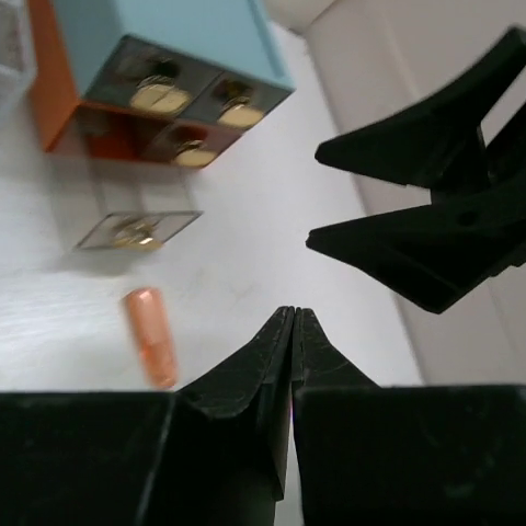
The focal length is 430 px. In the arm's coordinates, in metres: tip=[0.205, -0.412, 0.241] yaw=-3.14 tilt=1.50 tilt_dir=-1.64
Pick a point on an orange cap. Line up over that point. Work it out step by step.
Orange cap: pixel (144, 304)
Spot straight below the gripper: (47, 427)
Error right in the picture: about 0.039 m
Error up in the picture: about 0.102 m
Picture right, in the arm's axes = (cos(yaw), sin(yaw)) = (cos(-3.14), sin(-3.14)) = (-1.000, -0.002)
Picture up, in the arm's axes = (-sin(yaw), cos(yaw)) = (0.002, -1.000)
Move = error right * picture right + error up * picture up = 0.039 * (-1.000, -0.002) + 0.102 * (0.002, -1.000) = (-0.039, -0.102) m
Goal = tip + move = (0.205, -0.412) + (-0.039, -0.102) = (0.166, -0.514) m
Distance to move = sqrt((-0.039)^2 + (-0.102)^2) = 0.109 m
Lined up before moving (within 0.02 m)? 0.109 >= 0.02, so no
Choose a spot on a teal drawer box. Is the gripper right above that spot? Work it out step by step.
Teal drawer box: pixel (144, 55)
Spot straight below the gripper: (47, 427)
Error right in the picture: about -0.054 m (measured in the arm's xy plane; from this camera angle, the point appears right of the landing spot)
Error up in the picture: about 0.200 m
Picture right, in the arm's axes = (cos(yaw), sin(yaw)) = (cos(-3.14), sin(-3.14)) = (-1.000, -0.002)
Picture up, in the arm's axes = (-sin(yaw), cos(yaw)) = (0.002, -1.000)
Move = error right * picture right + error up * picture up = -0.054 * (-1.000, -0.002) + 0.200 * (0.002, -1.000) = (0.054, -0.200) m
Goal = tip + move = (0.205, -0.412) + (0.054, -0.200) = (0.259, -0.612) m
Distance to move = sqrt(0.054^2 + (-0.200)^2) = 0.207 m
Lined up (within 0.02 m)? 0.207 >= 0.02, so no
